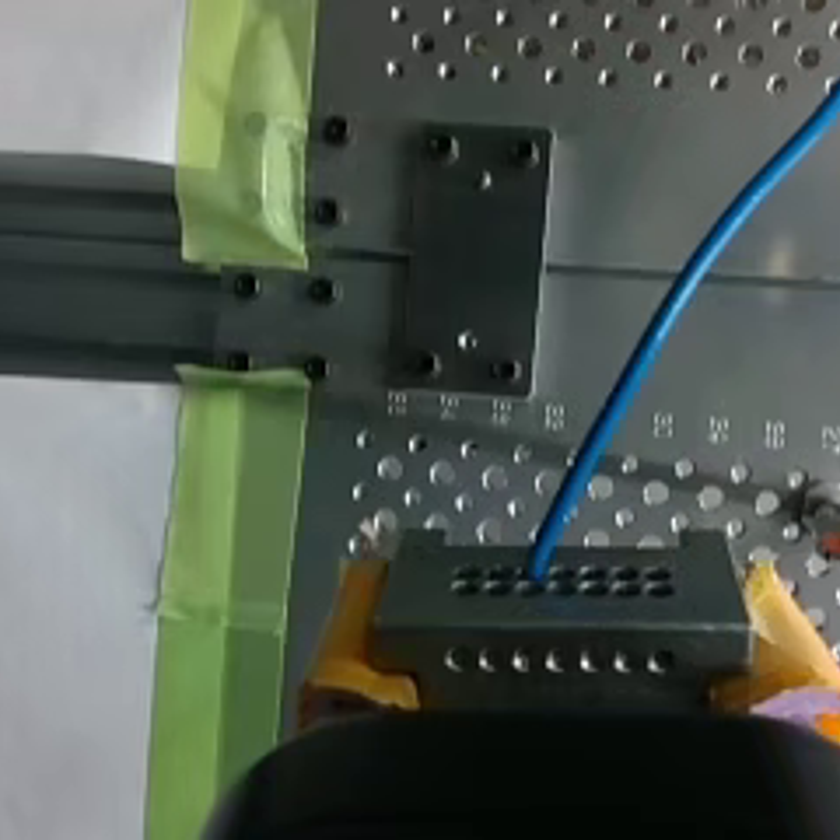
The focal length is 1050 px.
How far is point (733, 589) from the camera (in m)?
0.120
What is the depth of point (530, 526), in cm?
38.8
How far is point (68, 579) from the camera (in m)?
0.412
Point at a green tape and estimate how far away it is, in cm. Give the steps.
Position in the image: (239, 439)
Endpoints: (163, 600), (285, 611)
Apparent size = sqrt((285 - 163)^2 + (611 - 600)^2) = 122 px
True size ≈ 4.8 cm
Distance = focal length * true size / apparent size = 1050 * 4.8 / 122 = 41.3 cm
